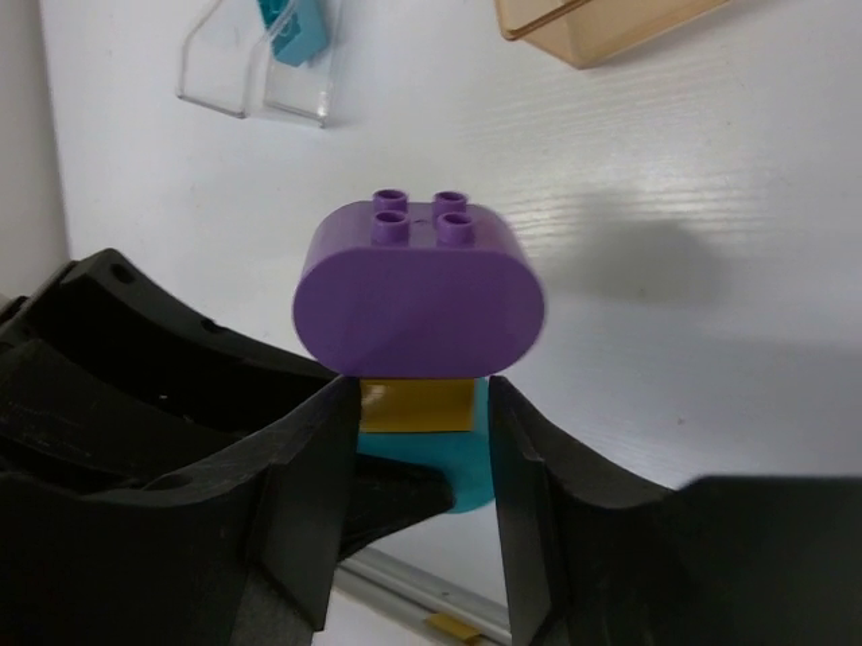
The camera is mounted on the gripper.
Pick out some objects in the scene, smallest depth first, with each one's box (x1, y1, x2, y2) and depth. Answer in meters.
blue toy block: [358, 378, 494, 513], 0.160 m
blue toy block: [259, 0, 330, 67], 0.322 m
clear plastic container: [178, 0, 347, 127], 0.402 m

